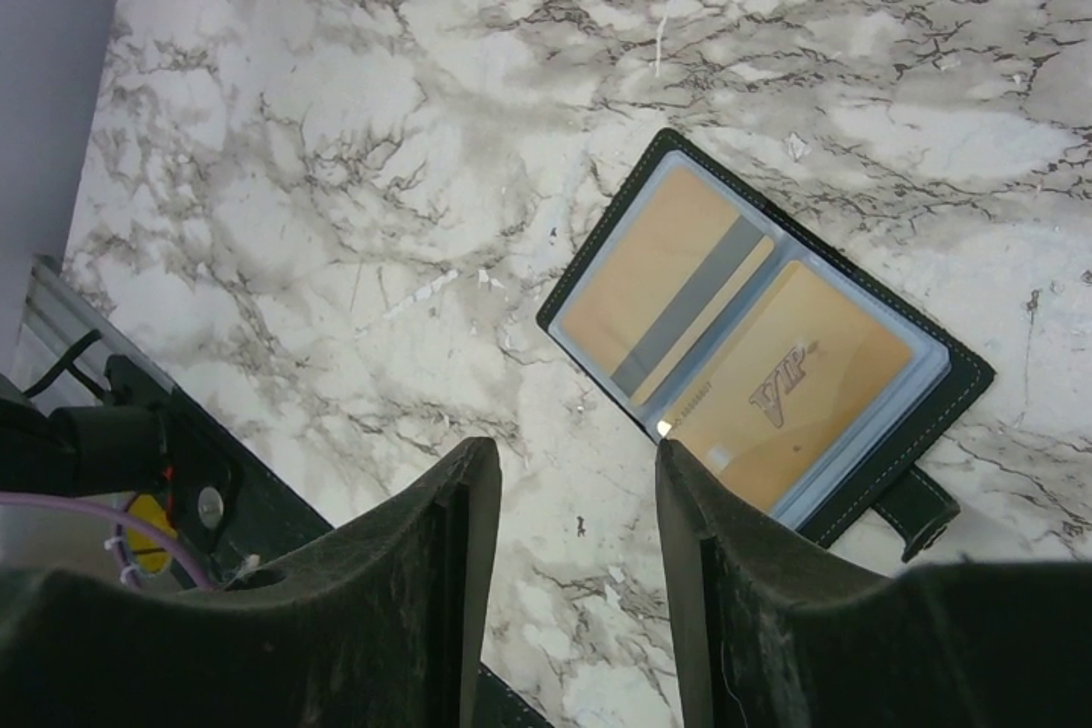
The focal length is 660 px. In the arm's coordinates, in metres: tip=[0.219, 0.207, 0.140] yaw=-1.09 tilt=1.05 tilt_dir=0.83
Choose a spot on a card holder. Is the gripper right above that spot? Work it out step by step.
Card holder: pixel (918, 508)
Where the gripper would land: (746, 436)
Error right in the image ≈ 0.057 m
Error up in the image ≈ -0.024 m
Image right, in the arm's axes = (cos(yaw), sin(yaw)) = (cos(-1.09), sin(-1.09)) = (0.462, -0.887)
Image up, in the arm's axes = (-sin(yaw), cos(yaw)) = (0.887, 0.462)
Move = error right · image right + error up · image up = 0.057 · (0.462, -0.887) + (-0.024) · (0.887, 0.462) = (0.005, -0.062) m
New position = tip + move = (0.219, 0.207) + (0.005, -0.062) = (0.224, 0.145) m
Distance to move = √(0.005² + (-0.062)²) = 0.062 m
Lined up (within 0.02 m)? 0.062 ≥ 0.02, so no
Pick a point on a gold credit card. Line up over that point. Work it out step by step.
Gold credit card: pixel (806, 363)
Where the gripper would land: (746, 436)
Error right in the image ≈ 0.024 m
Error up in the image ≈ 0.027 m
Image right, in the arm's axes = (cos(yaw), sin(yaw)) = (cos(-1.09), sin(-1.09)) = (0.462, -0.887)
Image up, in the arm's axes = (-sin(yaw), cos(yaw)) = (0.887, 0.462)
Move = error right · image right + error up · image up = 0.024 · (0.462, -0.887) + 0.027 · (0.887, 0.462) = (0.035, -0.009) m
New position = tip + move = (0.219, 0.207) + (0.035, -0.009) = (0.254, 0.198) m
Distance to move = √(0.035² + (-0.009)²) = 0.036 m
Lined up to begin with (within 0.02 m)? 0.036 ≥ 0.02, so no
